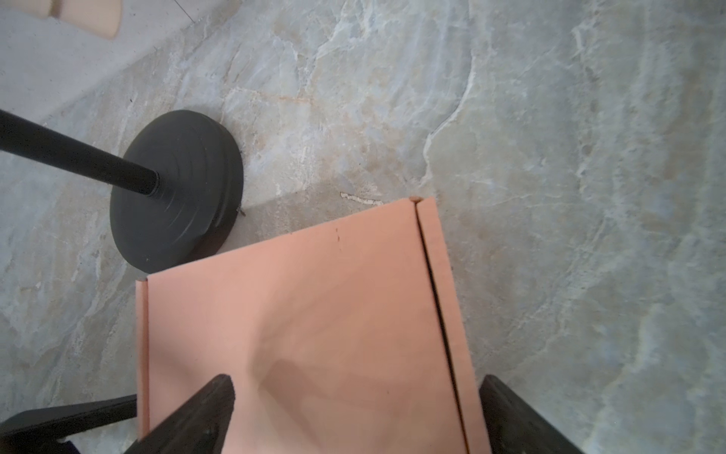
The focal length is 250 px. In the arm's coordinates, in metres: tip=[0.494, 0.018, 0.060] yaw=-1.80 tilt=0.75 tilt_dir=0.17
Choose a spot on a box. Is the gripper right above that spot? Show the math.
Box: pixel (321, 313)
Where the gripper would land: (346, 390)
Error right in the image ≈ -0.008 m
Error up in the image ≈ 0.027 m
Image right, in the arm's axes = (cos(yaw), sin(yaw)) = (cos(-1.80), sin(-1.80)) = (-0.227, -0.974)
Image up, in the arm's axes = (-sin(yaw), cos(yaw)) = (0.974, -0.227)
Move = error right × image right + error up × image up = -0.008 × (-0.227, -0.974) + 0.027 × (0.974, -0.227) = (0.028, 0.002) m
Target = tip + move = (0.494, 0.018) + (0.028, 0.002) = (0.522, 0.020) m
Distance to move = √(0.028² + 0.002²) = 0.028 m
Lined up (within 0.02 m)? 0.028 ≥ 0.02, so no
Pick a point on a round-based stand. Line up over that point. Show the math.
Round-based stand: pixel (170, 227)
Where the gripper would land: (346, 390)
Error right in the image ≈ -0.132 m
Error up in the image ≈ 0.076 m
Image right, in the arm's axes = (cos(yaw), sin(yaw)) = (cos(-1.80), sin(-1.80)) = (-0.227, -0.974)
Image up, in the arm's axes = (-sin(yaw), cos(yaw)) = (0.974, -0.227)
Move = error right × image right + error up × image up = -0.132 × (-0.227, -0.974) + 0.076 × (0.974, -0.227) = (0.104, 0.111) m
Target = tip + move = (0.494, 0.018) + (0.104, 0.111) = (0.598, 0.129) m
Distance to move = √(0.104² + 0.111²) = 0.152 m
Lined up before the move (within 0.02 m)? 0.152 ≥ 0.02, so no
